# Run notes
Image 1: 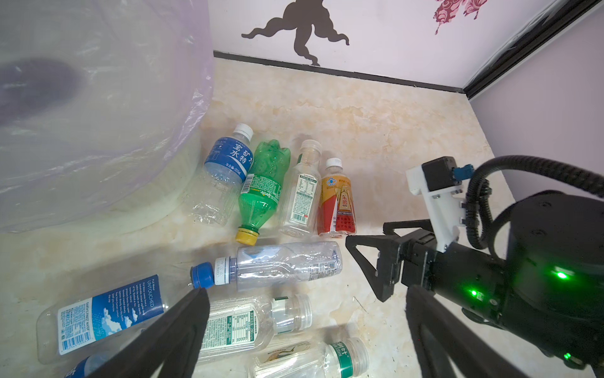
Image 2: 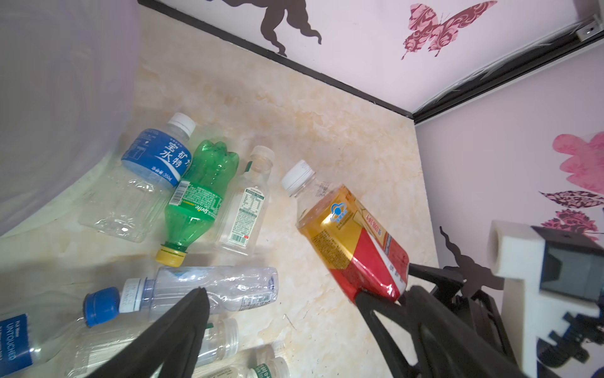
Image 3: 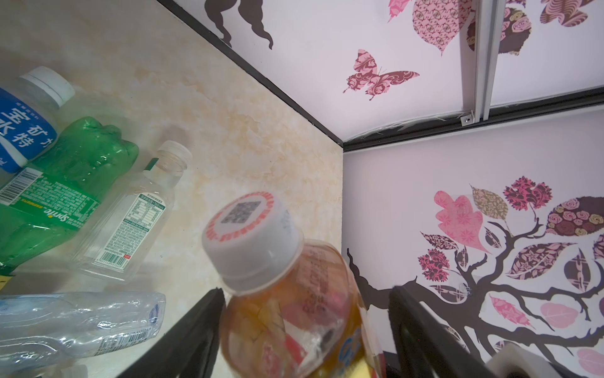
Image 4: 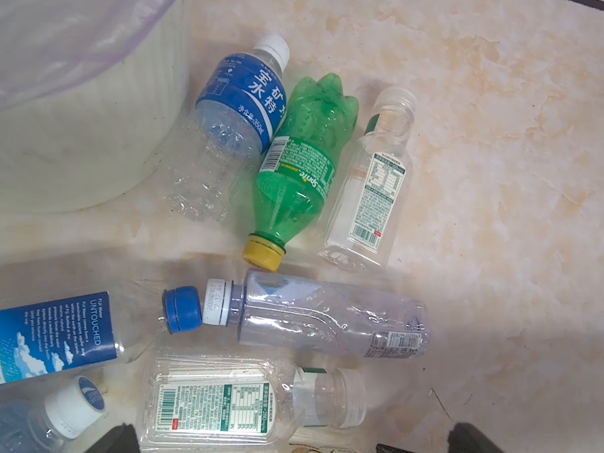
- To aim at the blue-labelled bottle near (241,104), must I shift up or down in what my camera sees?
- Judging by the wrist camera, the tool tip reaches alignment with the blue-labelled bottle near (241,104) by moving up.
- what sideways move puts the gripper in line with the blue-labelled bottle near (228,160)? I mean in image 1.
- The left/right gap between the gripper fingers and the blue-labelled bottle near (228,160) measures 10.9 centimetres to the left.
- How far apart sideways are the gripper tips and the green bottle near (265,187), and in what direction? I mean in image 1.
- To line the gripper up with the green bottle near (265,187), it needs to move 5.7 centimetres to the left.
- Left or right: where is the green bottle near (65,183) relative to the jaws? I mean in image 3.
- The green bottle near (65,183) is positioned to the gripper's left.
